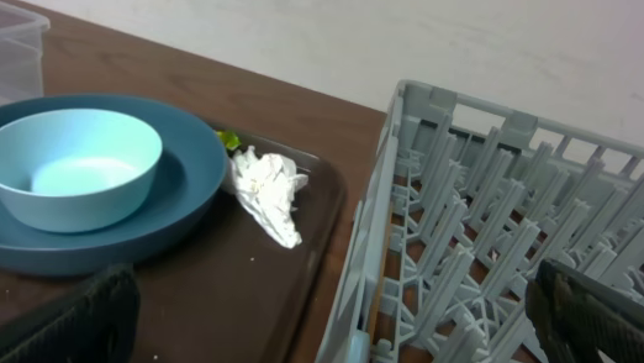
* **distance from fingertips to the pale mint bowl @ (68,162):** 0.333 m
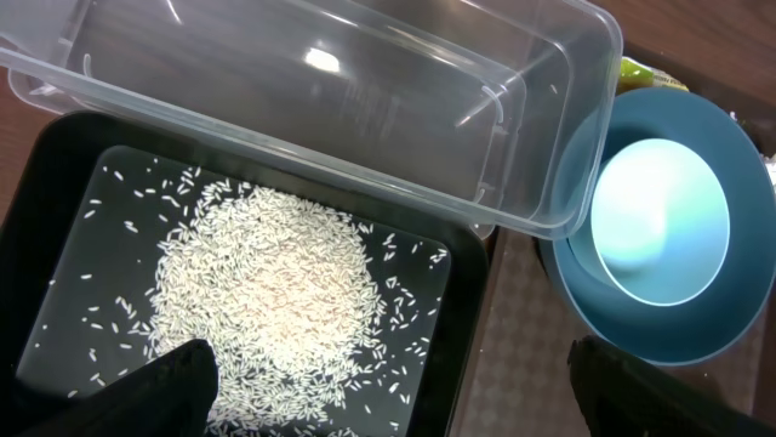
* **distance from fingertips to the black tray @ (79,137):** 0.246 m
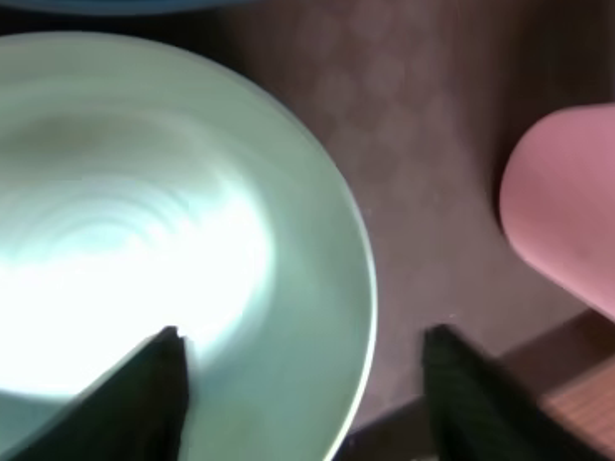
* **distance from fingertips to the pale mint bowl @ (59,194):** 0.067 m
